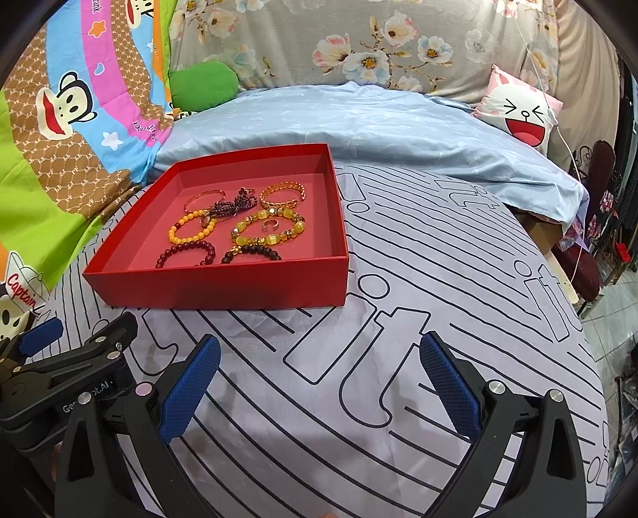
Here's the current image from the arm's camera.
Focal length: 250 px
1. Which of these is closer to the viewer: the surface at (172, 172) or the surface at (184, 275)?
the surface at (184, 275)
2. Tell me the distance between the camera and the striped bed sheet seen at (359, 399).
137 millimeters
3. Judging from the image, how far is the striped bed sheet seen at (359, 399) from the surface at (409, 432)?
39 millimeters
